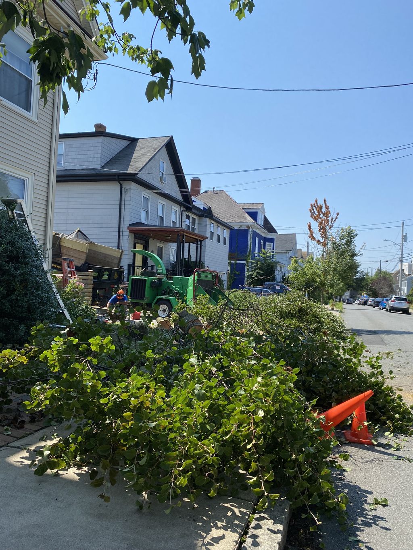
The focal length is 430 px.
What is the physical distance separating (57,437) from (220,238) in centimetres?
3050

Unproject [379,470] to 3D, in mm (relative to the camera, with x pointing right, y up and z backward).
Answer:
(1550, -1751, -3826)

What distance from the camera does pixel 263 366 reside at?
359 cm

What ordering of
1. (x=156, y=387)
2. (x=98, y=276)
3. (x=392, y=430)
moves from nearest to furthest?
(x=156, y=387)
(x=392, y=430)
(x=98, y=276)

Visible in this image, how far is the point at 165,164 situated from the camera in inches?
917

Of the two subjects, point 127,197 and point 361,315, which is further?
point 361,315

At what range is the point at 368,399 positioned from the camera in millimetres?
4910

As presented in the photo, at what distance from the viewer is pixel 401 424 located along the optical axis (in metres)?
4.77

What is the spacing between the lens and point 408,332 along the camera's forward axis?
1733cm

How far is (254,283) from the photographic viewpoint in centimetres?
3472

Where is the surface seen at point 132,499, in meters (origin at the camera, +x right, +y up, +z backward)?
(-0.48, -1.45, -2.75)

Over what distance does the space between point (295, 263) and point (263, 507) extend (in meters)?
15.1

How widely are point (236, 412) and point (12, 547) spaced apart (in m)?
1.43

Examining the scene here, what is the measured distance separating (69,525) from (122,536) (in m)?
0.31

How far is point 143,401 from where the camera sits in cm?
279

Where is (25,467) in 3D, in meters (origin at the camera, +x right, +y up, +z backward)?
(-1.28, -1.36, -3.01)

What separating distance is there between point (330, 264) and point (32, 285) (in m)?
15.1

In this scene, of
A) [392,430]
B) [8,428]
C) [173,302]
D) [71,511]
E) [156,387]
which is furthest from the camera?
[173,302]

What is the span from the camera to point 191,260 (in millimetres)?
27578

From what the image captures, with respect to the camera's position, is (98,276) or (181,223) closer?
(98,276)

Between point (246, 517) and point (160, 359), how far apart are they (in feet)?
5.45

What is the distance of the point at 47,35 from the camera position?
434cm
